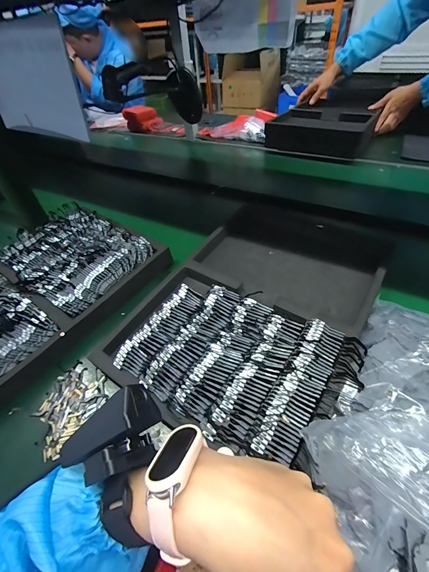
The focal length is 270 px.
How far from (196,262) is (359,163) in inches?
25.25

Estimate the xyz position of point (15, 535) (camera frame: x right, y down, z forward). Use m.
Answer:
(-0.139, 0.175, 0.190)

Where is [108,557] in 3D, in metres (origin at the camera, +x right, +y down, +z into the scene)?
(-0.072, 0.184, 0.183)

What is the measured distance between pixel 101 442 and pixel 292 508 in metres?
0.121

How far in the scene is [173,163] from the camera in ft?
3.695

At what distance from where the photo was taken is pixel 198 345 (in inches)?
14.40

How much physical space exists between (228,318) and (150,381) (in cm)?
13.5

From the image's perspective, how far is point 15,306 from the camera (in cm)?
43.3

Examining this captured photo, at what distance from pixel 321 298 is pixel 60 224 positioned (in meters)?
0.555

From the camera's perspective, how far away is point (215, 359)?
0.340m

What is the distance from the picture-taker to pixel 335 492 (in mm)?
257

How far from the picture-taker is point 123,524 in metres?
0.158

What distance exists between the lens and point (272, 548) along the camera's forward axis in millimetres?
135

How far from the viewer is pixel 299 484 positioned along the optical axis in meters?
0.165

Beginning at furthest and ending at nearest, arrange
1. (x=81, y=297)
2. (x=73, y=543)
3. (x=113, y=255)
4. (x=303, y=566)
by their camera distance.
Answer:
(x=113, y=255) → (x=81, y=297) → (x=73, y=543) → (x=303, y=566)

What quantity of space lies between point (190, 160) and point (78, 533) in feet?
3.795

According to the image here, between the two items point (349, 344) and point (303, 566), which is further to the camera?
point (349, 344)

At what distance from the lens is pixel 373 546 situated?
233 mm

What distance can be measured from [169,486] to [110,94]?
108.2 cm

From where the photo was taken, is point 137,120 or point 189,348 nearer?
point 189,348

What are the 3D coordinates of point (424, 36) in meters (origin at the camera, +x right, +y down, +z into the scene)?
(1.484, -1.764, 1.915)

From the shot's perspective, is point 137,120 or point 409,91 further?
point 137,120

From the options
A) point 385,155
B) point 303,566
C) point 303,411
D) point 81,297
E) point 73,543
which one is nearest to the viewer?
point 303,566
